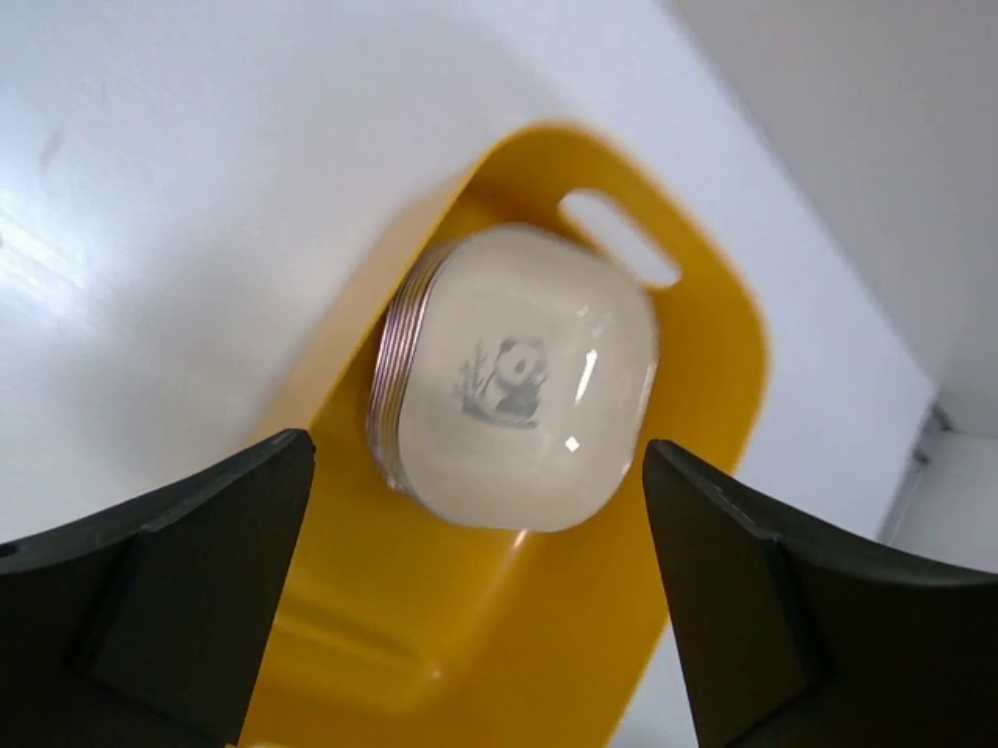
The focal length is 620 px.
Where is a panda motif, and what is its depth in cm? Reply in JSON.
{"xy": [501, 393], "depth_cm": 32.7}
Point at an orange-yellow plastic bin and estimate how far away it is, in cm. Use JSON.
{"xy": [428, 631], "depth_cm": 36.7}
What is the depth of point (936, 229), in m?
0.464
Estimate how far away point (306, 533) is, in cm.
32.3
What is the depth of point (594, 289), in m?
0.320
